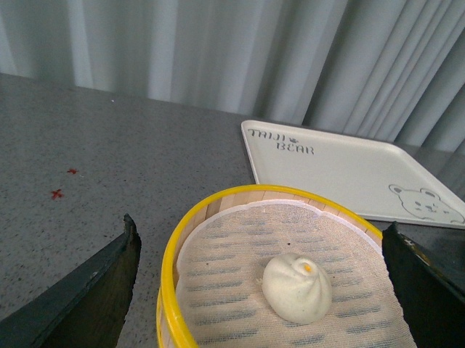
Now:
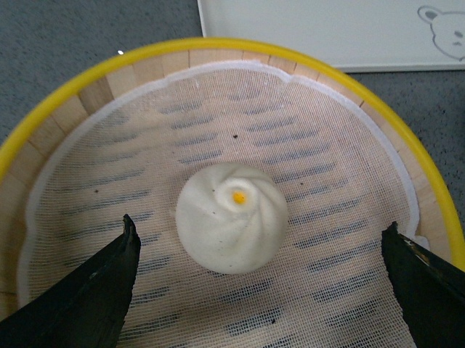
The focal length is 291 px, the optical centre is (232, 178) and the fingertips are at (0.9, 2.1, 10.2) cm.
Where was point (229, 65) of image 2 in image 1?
[285, 202]
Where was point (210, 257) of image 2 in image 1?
[291, 303]
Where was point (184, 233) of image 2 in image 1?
[270, 291]
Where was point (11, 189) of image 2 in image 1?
[174, 253]
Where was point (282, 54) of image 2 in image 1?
[317, 198]
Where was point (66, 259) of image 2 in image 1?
[192, 301]
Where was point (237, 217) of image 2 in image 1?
[308, 278]
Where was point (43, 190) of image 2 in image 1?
[181, 257]
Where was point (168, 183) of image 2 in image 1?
[250, 265]
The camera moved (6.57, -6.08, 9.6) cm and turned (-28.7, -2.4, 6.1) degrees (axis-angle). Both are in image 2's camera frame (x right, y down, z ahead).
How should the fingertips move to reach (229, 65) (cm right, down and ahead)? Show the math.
Same point in image 1: (285, 202)
Lens distortion: small
Corrected for the turn = (285, 202) rotated by (28.7, 2.4, -6.1) degrees = (298, 41)
Shift in x = 298 - 229 = 69 px
Pixels from centre = 298 - 232 = 66 px
Depth = (focal length * move right - pixels from centre * move ahead) / shift = (291 * 6.57 - 66 * 9.6) / 69 = (1911.87 - 633.6) / 69 = 1278.27 / 69 = 18.5 cm
Right of the camera = (x - centre x) * depth / focal length = (229 - 232) * 18.5 / 291 = -0.2 cm
Down from the camera = (y - centre y) * depth / focal length = (65 - 178) * 18.5 / 291 = -7.2 cm
Offset = (right, down, depth) - fingertips = (-0.2, -7.2, 18.5) - (0.9, 2.1, 10.2) = (-1.1, -9.3, 8.3) cm
Between the fingers? no
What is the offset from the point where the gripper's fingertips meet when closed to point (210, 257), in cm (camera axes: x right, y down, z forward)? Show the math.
Same point in image 1: (291, 303)
Lens distortion: small
Corrected for the turn = (291, 303) rotated by (28.7, 2.4, -6.1) degrees = (304, 144)
Shift in y = 144 - 257 = -113 px
Pixels from centre = 144 - 178 = -34 px
Depth = (focal length * move down - pixels from centre * move ahead) / shift = (291 * (-6.08) - (-34) * 9.6) / (-113) = (-1769.28 - (-326.4)) / (-113) = -1442.88 / (-113) = 12.8 cm
Right of the camera = (x - centre x) * depth / focal length = (210 - 232) * 12.8 / 291 = -1.0 cm
Down from the camera = (y - centre y) * depth / focal length = (257 - 178) * 12.8 / 291 = 3.5 cm
Offset = (right, down, depth) - fingertips = (-1.0, 3.5, 12.8) - (0.9, 2.1, 10.2) = (-1.9, 1.4, 2.6) cm
Between the fingers? no
